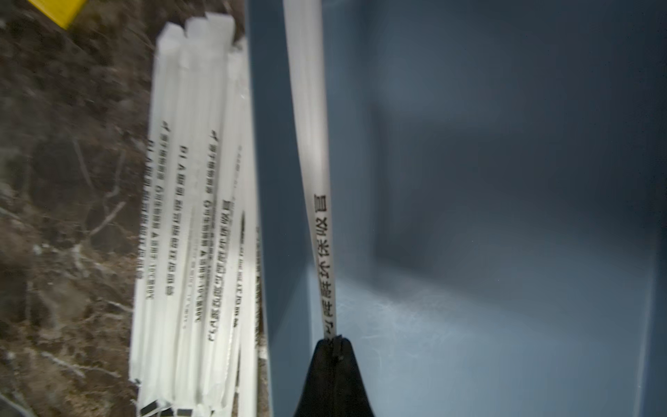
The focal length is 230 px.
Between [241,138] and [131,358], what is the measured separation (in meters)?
0.178

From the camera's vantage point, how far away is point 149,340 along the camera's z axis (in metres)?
0.167

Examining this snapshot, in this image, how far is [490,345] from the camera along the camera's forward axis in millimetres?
121

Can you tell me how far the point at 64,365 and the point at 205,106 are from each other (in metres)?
0.243

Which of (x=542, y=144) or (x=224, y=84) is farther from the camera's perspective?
(x=224, y=84)

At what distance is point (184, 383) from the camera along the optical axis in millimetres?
163

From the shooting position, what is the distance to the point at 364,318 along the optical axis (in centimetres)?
13.4

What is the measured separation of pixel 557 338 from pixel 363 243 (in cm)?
10.3

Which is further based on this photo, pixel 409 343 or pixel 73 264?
pixel 73 264

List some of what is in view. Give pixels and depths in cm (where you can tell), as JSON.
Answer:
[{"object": "straw", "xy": [311, 144]}, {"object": "storage box", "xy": [505, 324], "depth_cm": 11.8}]

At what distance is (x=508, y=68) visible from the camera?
106 mm

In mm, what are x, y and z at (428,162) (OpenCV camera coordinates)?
(49, -24, 116)

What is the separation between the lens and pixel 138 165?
0.533 feet

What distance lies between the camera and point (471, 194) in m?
0.115

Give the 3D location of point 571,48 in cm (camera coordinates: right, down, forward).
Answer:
(10.5, -6.7, 10.1)

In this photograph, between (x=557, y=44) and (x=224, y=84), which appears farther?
(x=224, y=84)

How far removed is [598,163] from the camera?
0.104 m

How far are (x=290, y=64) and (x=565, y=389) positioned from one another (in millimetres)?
183
